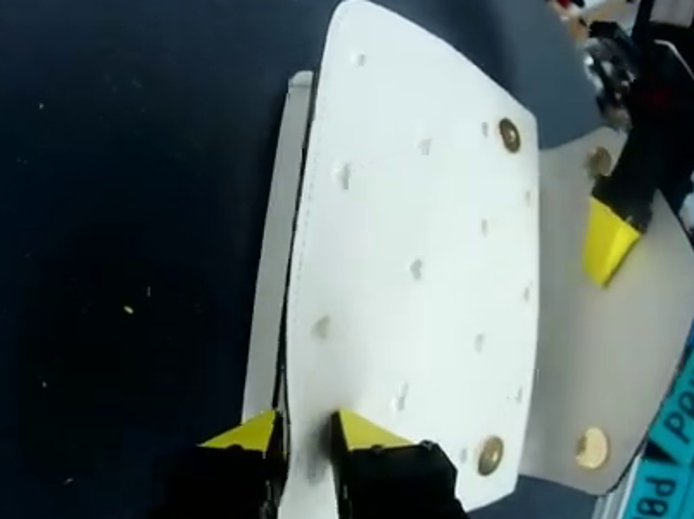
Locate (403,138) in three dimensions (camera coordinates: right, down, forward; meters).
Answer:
(0.022, -0.046, 0.135)

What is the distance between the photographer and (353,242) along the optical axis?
11.9 cm

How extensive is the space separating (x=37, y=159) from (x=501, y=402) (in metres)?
0.230

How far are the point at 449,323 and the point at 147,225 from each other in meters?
0.124

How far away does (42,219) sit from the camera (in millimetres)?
101

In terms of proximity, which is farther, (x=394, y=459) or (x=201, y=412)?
(x=201, y=412)

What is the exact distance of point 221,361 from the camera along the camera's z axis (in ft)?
0.435

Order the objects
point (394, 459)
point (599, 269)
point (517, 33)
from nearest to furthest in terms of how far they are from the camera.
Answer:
point (394, 459), point (599, 269), point (517, 33)

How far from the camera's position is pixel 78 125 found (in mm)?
111

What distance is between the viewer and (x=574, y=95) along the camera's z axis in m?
0.409

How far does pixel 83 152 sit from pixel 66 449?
0.117 metres

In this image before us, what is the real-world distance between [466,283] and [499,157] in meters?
0.072

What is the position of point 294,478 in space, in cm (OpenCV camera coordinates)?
(-1.5, 6.8, 9.9)

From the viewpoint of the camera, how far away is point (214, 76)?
0.478ft

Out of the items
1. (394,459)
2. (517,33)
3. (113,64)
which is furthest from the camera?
(517,33)

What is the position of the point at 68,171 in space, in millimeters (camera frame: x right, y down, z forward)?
(-106, -36, 108)

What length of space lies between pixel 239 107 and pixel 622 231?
0.617ft

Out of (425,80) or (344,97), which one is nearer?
(344,97)

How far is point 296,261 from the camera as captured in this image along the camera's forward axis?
0.108 m

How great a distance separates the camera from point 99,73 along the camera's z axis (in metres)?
0.117

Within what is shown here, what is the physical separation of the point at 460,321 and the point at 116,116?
0.166 metres

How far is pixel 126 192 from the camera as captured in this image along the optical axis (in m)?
0.121

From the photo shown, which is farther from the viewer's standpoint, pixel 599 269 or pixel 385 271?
pixel 599 269
